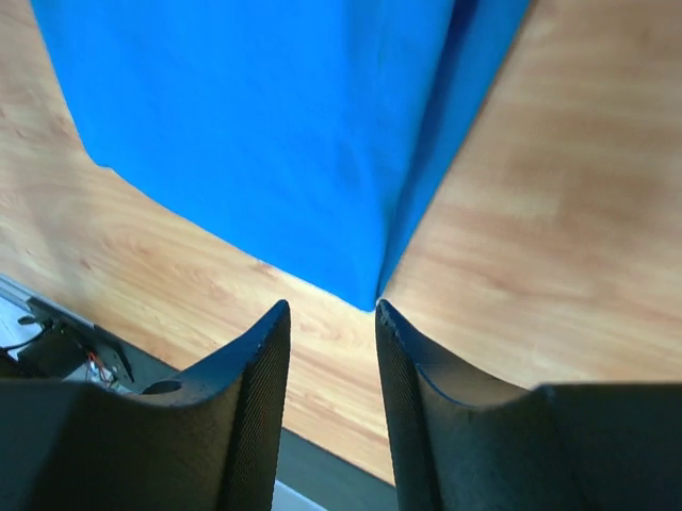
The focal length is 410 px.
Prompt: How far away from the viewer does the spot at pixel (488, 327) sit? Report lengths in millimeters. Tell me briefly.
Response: The spot at pixel (488, 327) appears at a camera distance of 215 mm.

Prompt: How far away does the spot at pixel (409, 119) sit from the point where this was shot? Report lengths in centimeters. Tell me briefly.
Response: The spot at pixel (409, 119) has a depth from the camera of 14.7 cm.

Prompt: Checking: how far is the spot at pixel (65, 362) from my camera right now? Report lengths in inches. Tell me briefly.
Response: The range from the camera to the spot at pixel (65, 362) is 20.7 in.

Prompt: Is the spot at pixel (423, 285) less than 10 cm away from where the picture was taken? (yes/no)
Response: no

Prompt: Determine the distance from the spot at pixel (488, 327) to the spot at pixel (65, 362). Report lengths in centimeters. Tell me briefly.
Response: The distance from the spot at pixel (488, 327) to the spot at pixel (65, 362) is 53.9 cm.

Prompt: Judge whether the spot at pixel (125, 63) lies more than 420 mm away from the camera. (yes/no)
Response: no

